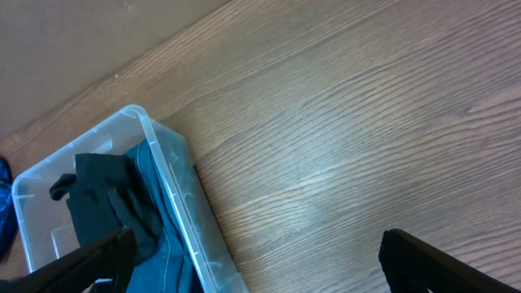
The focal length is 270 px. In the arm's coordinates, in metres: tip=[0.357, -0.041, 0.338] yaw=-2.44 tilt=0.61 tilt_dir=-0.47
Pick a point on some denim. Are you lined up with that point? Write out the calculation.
Denim: at (165, 273)
Where the gripper would land if lowered vertically: (314, 193)
Gap right in the image ≈ -0.223 m
Gap up in the image ≈ -0.126 m
Image right, in the arm's axes = (cos(yaw), sin(yaw)) = (cos(-2.44), sin(-2.44)) = (-0.764, -0.645)
Image up, in the arm's axes = (-sin(yaw), cos(yaw)) = (0.645, -0.764)
Move = gap right × image right + gap up × image up = -0.223 × (-0.764, -0.645) + (-0.126) × (0.645, -0.764) = (0.089, 0.240) m
Target = tip + move = (0.357, -0.041) + (0.089, 0.240) = (0.446, 0.199) m
Length of the move = √(0.089² + 0.240²) = 0.256 m
Lined up (within 0.02 m)? 0.256 ≥ 0.02, so no
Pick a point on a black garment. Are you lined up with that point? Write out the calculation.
Black garment: at (109, 203)
Where the gripper would land if lowered vertically: (314, 193)
Gap right in the image ≈ -0.299 m
Gap up in the image ≈ -0.017 m
Image right, in the arm's axes = (cos(yaw), sin(yaw)) = (cos(-2.44), sin(-2.44)) = (-0.764, -0.645)
Image up, in the arm's axes = (-sin(yaw), cos(yaw)) = (0.645, -0.764)
Move = gap right × image right + gap up × image up = -0.299 × (-0.764, -0.645) + (-0.017) × (0.645, -0.764) = (0.217, 0.206) m
Target = tip + move = (0.357, -0.041) + (0.217, 0.206) = (0.574, 0.165) m
Length of the move = √(0.217² + 0.206²) = 0.299 m
Lined up (within 0.02 m)? 0.299 ≥ 0.02, so no
